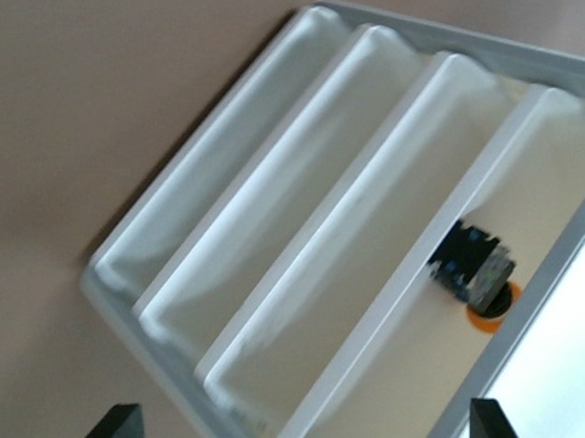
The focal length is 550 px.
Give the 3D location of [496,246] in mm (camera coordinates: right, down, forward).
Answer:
(108, 15, 285)

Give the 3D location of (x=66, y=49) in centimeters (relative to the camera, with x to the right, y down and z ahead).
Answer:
(-13.6, -10.3, 34.3)

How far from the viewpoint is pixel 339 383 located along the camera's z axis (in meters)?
0.28

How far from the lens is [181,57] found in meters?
0.39

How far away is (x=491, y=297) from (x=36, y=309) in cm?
30.9

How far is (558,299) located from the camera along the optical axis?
0.24m

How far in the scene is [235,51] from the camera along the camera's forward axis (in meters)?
0.42

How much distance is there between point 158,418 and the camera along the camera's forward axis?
0.53m

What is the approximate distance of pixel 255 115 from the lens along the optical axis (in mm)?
429

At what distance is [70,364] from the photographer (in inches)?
17.47

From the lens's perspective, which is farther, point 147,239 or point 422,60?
point 147,239

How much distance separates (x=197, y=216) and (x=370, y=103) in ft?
0.51

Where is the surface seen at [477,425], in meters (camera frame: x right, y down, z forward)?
(0.047, 0.052, 0.136)

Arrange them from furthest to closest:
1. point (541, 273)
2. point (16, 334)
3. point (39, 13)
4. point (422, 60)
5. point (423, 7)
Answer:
point (423, 7)
point (16, 334)
point (422, 60)
point (39, 13)
point (541, 273)

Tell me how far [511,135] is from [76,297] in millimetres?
323

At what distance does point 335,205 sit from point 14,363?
262mm

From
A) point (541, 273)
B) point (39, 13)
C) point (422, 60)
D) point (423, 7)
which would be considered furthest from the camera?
point (423, 7)

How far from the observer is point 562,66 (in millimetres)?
288

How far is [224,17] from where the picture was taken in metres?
0.40

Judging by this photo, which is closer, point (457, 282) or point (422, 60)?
point (457, 282)

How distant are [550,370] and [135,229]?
0.947 feet

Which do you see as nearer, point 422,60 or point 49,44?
point 49,44

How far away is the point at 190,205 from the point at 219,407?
0.17m
